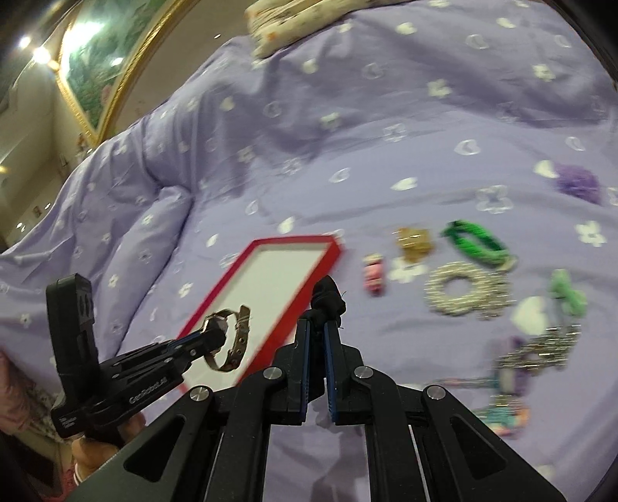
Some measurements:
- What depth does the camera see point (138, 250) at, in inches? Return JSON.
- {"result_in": 24.4}
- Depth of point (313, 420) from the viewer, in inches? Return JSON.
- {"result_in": 7.1}
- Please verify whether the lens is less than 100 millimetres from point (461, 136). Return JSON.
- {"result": false}
